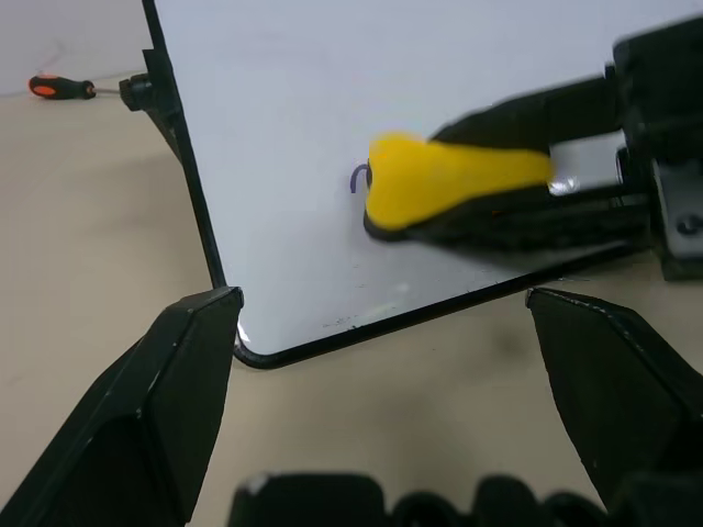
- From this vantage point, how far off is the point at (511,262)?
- Approximately 163 millimeters.
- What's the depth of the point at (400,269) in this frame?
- Close to 158 millimeters.
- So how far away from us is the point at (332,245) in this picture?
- About 157 millimeters from the camera.
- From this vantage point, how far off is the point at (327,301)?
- 153 millimeters from the camera.
